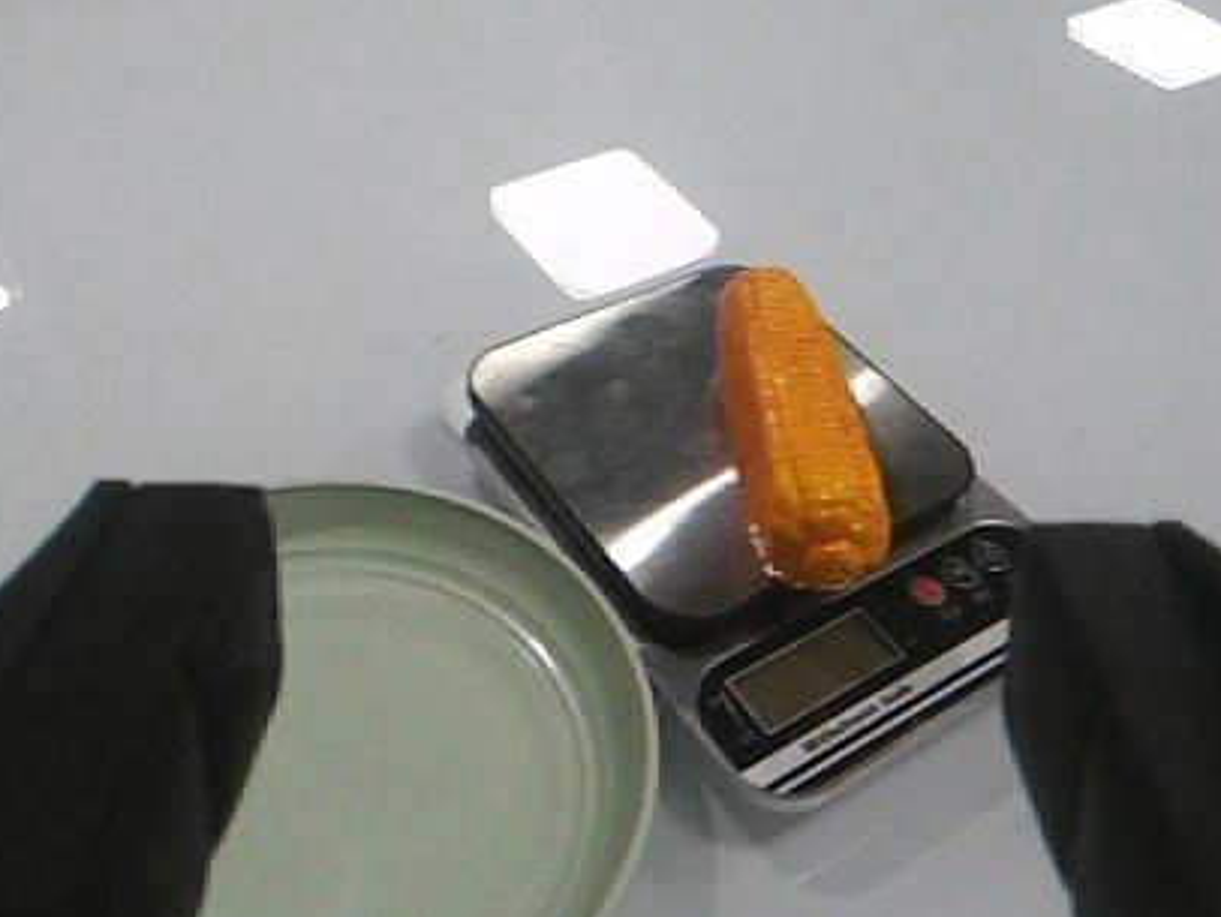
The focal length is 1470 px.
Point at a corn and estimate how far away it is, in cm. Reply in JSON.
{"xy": [804, 452], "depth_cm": 43.9}
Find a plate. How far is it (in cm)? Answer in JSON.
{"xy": [428, 849], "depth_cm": 40.5}
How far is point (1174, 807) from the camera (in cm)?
8.0
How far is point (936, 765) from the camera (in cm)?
44.8
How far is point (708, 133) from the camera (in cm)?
72.6
